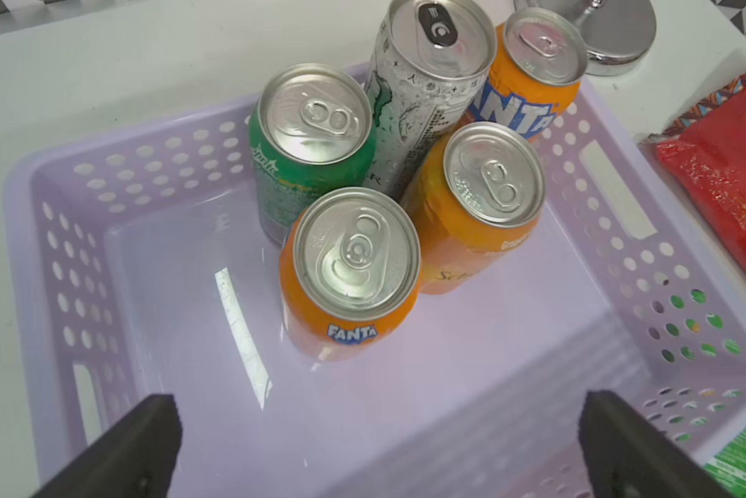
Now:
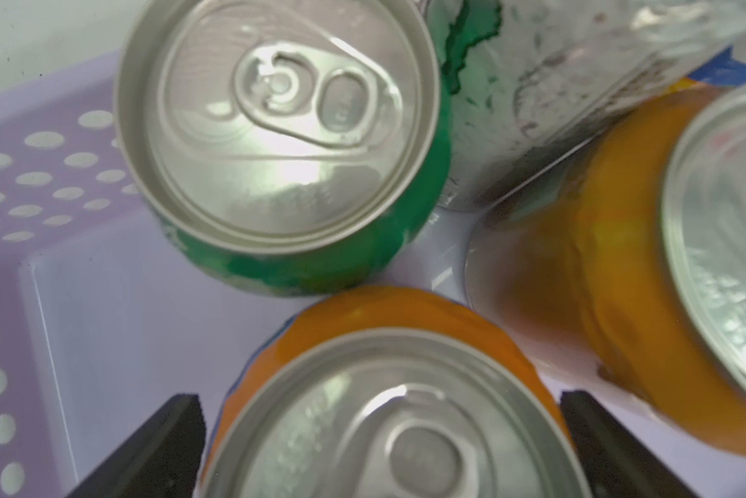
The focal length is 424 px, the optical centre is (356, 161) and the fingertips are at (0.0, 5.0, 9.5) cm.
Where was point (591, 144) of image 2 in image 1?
[428, 148]
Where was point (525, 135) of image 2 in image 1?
[404, 142]
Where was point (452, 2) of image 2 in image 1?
[376, 90]
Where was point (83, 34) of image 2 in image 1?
[143, 99]
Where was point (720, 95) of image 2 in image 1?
[460, 127]
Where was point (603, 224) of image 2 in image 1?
[431, 174]
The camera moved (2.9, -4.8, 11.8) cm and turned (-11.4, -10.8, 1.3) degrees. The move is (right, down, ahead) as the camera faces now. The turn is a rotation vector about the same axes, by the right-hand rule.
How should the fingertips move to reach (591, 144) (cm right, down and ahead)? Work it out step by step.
In image 1: (428, 148)
Lens distortion: small
Corrected for the turn = (428, 148) rotated by (11.4, 10.8, -1.3) degrees = (516, 56)
Disparity in y = 56 − 144 = -88 px
Pixels from centre = 56 − 161 = -105 px
Depth = (focal length × move down − pixels from centre × move ahead) ÷ disparity = (424 × (-4.8) − (-105) × 11.8) ÷ (-88) = (-2035.2 − (-1239)) ÷ (-88) = -796.2 ÷ (-88) = 9.0 cm
Right of the camera = (x − centre x) × depth ÷ focal length = (591 − 356) × 9.0 ÷ 424 = 5.0 cm
Down from the camera = (y − centre y) × depth ÷ focal length = (144 − 161) × 9.0 ÷ 424 = -0.4 cm
From the fingertips = (right, down, depth) − fingertips = (5.0, -0.4, 9.0) − (0.0, 5.0, 9.5) = (5.0, -5.4, -0.5) cm
Between the fingers? no
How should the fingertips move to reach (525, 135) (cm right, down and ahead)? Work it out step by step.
In image 1: (404, 142)
Lens distortion: small
Corrected for the turn = (404, 142) rotated by (11.4, 10.8, -1.3) degrees = (489, 51)
Disparity in y = 51 − 135 = -84 px
Pixels from centre = 51 − 161 = -110 px
Depth = (focal length × move down − pixels from centre × move ahead) ÷ disparity = (424 × (-4.8) − (-110) × 11.8) ÷ (-84) = (-2035.2 − (-1298)) ÷ (-84) = -737.2 ÷ (-84) = 8.8 cm
Right of the camera = (x − centre x) × depth ÷ focal length = (525 − 356) × 8.8 ÷ 424 = 3.5 cm
Down from the camera = (y − centre y) × depth ÷ focal length = (135 − 161) × 8.8 ÷ 424 = -0.5 cm
From the fingertips = (right, down, depth) − fingertips = (3.5, -0.5, 8.8) − (0.0, 5.0, 9.5) = (3.5, -5.5, -0.7) cm
Between the fingers? no
